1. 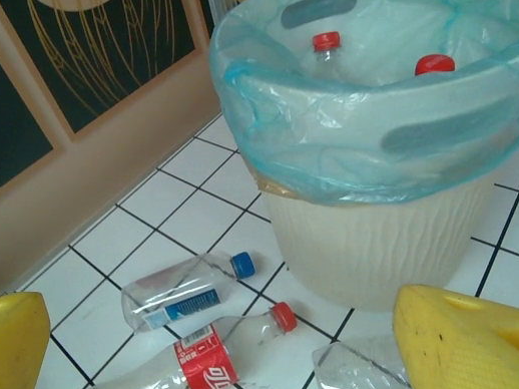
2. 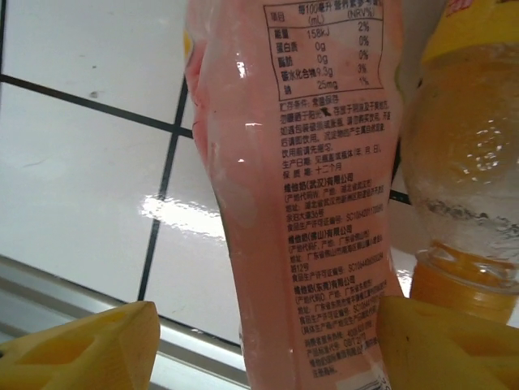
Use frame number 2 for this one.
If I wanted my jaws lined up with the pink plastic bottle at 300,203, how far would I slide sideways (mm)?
Right by 8 millimetres
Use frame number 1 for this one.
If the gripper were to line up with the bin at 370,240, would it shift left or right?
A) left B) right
B) right
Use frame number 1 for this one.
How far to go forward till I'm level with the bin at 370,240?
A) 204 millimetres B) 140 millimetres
A) 204 millimetres
